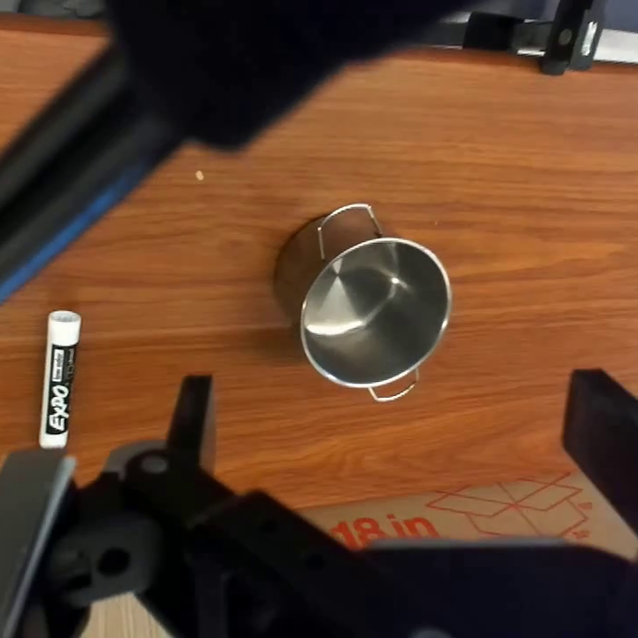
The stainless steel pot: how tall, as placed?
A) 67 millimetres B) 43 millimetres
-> A) 67 millimetres
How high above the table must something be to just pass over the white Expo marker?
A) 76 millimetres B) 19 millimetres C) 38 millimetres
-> B) 19 millimetres
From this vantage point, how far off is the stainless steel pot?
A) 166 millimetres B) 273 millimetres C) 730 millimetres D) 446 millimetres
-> D) 446 millimetres
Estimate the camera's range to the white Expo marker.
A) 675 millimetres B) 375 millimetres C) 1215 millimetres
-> B) 375 millimetres
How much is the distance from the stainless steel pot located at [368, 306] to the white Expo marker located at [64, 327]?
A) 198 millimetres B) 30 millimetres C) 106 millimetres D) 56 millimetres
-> A) 198 millimetres
